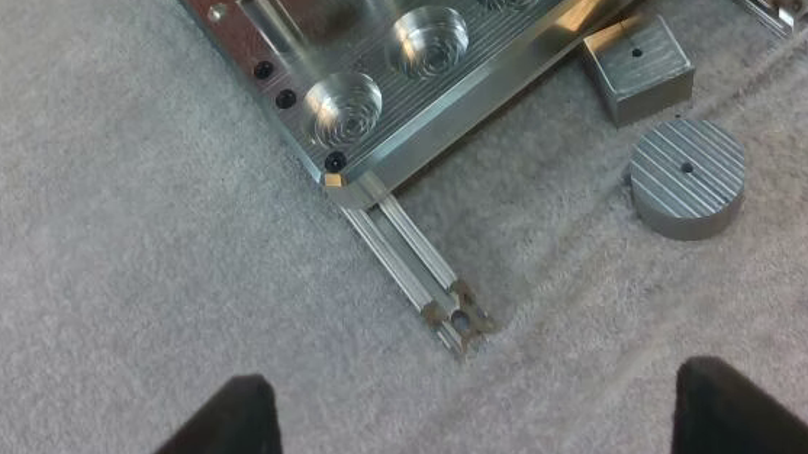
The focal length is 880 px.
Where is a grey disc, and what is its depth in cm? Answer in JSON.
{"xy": [688, 164], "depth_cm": 39.6}
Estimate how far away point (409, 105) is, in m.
0.41
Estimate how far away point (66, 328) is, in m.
0.47
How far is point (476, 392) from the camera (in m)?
0.40
